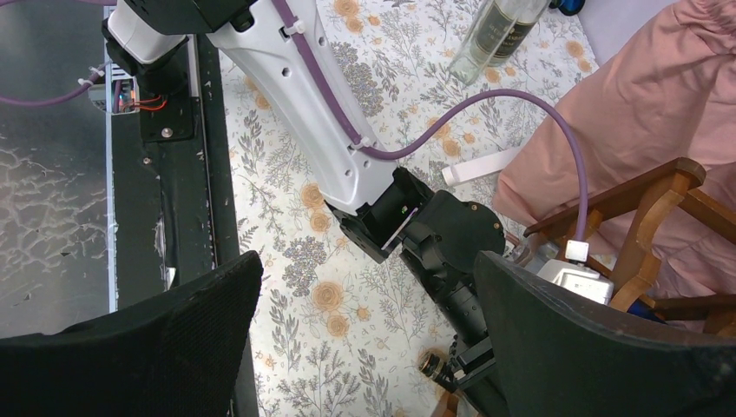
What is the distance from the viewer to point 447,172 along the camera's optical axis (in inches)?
22.73

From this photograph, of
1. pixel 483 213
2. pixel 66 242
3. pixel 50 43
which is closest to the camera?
pixel 483 213

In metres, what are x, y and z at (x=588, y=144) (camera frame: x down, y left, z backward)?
(-0.078, -0.247, -0.426)

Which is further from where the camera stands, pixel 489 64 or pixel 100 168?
pixel 489 64

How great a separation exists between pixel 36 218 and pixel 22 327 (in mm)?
138

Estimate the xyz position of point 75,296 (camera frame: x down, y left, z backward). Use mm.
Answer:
(105, 372, -466)

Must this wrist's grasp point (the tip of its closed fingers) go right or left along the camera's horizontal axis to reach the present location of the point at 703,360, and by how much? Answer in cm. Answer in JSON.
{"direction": "right", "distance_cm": 4.4}

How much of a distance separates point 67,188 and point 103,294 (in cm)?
15.7

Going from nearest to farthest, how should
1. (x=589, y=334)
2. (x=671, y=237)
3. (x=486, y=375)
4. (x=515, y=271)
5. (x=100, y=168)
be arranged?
(x=589, y=334) → (x=515, y=271) → (x=486, y=375) → (x=671, y=237) → (x=100, y=168)

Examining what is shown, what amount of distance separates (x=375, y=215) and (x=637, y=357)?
0.924ft

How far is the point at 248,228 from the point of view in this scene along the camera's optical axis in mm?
529

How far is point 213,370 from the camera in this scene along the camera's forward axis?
0.104 metres

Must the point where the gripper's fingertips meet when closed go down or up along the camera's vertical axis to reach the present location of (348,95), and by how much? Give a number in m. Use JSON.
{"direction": "up", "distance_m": 0.105}

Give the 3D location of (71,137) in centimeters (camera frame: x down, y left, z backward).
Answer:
(-10.6, 42.3, -52.4)

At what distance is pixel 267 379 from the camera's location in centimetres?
47.7

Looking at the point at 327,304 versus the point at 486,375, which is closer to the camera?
the point at 486,375

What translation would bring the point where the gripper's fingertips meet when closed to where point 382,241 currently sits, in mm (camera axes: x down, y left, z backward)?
(9, -11, -205)

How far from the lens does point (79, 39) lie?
1.865ft

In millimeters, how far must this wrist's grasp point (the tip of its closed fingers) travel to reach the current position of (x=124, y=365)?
94

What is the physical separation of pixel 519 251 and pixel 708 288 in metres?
0.237

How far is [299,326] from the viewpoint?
502mm

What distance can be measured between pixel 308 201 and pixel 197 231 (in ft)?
0.517

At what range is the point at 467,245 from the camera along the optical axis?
0.292 meters

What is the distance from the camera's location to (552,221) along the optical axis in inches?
20.88

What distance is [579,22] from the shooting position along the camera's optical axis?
2.490ft

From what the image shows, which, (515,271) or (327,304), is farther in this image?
(327,304)

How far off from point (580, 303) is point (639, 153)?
390 mm
